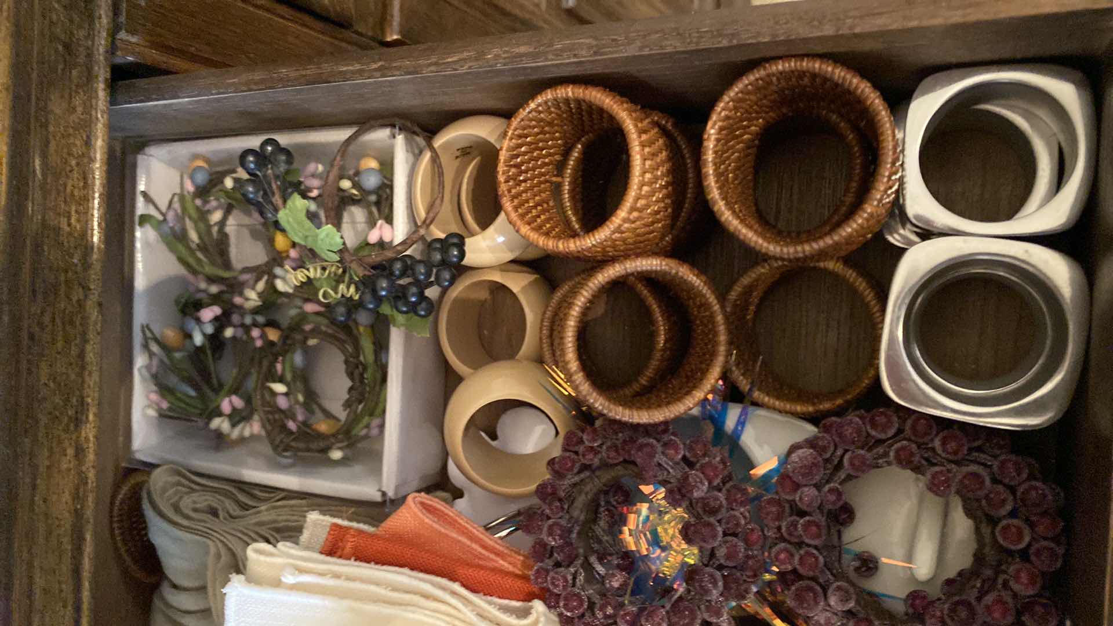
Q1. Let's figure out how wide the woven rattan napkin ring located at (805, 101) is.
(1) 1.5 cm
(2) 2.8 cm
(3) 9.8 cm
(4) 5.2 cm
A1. (4) 5.2 cm

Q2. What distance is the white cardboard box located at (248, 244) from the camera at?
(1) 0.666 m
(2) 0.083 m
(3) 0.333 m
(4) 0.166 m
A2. (3) 0.333 m

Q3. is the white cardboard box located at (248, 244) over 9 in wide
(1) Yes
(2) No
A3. (2) No

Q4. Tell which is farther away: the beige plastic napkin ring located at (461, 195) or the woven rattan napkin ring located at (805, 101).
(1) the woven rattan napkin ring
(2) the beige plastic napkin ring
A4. (2) the beige plastic napkin ring

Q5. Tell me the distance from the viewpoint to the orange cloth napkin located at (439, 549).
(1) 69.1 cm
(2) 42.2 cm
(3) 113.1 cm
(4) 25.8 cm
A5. (4) 25.8 cm

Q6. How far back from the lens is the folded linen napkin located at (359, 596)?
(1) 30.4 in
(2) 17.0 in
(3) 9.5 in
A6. (3) 9.5 in

